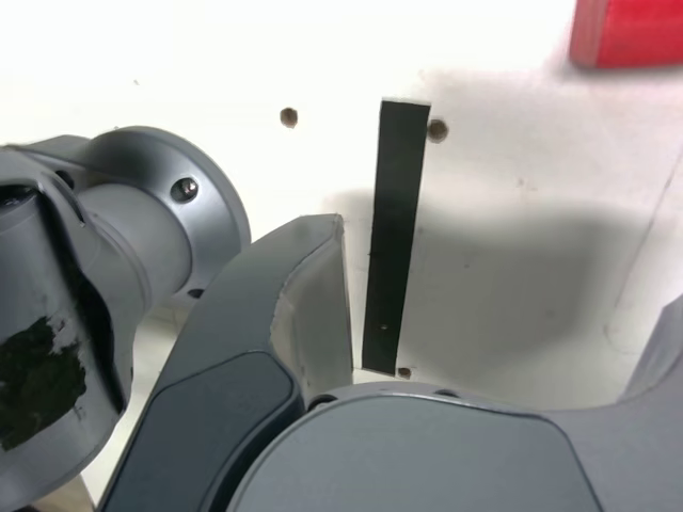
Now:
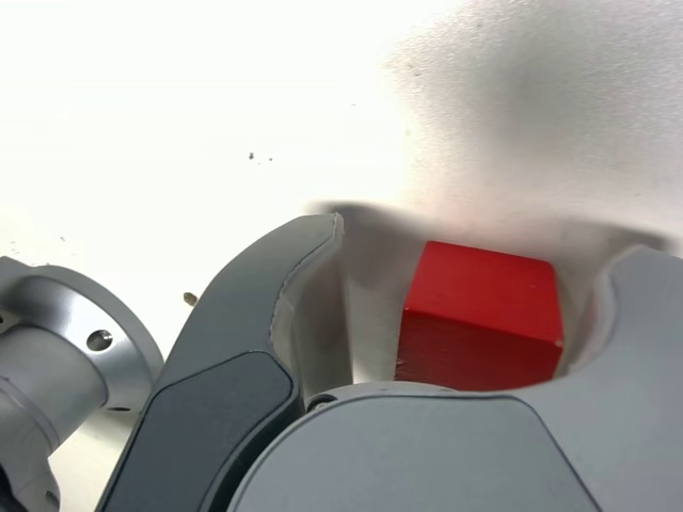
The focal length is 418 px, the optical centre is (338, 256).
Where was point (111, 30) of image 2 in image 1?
out of view
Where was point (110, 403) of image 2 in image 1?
[194, 282]
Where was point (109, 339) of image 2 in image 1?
[194, 189]
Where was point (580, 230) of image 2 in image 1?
out of view
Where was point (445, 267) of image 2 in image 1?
out of view
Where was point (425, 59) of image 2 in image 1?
out of view
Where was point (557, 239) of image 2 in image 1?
out of view
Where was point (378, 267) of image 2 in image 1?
out of view
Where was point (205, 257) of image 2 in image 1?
[312, 45]
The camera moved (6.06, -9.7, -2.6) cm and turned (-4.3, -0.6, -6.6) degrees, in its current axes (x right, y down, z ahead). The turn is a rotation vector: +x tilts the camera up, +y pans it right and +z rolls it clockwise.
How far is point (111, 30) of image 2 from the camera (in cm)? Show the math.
Same point in image 1: out of view, so can't triangulate
Depth by eye ~ 14.3 cm
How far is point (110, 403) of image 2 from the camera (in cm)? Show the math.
Same point in image 1: (194, 282)
Lens distortion: small
Corrected for the turn = (194, 282) rotated by (4.3, 0.6, 6.6) degrees = (199, 234)
Shift in y = 234 - 403 = -169 px
Pixels from centre = 234 - 256 = -22 px
Depth = (focal length * move down - pixels from centre * move ahead) / shift = (418 * (-9.7) - (-22) * (-2.6)) / (-169) = (-4054.6 - 57.2) / (-169) = -4111.8 / (-169) = 24.3 cm
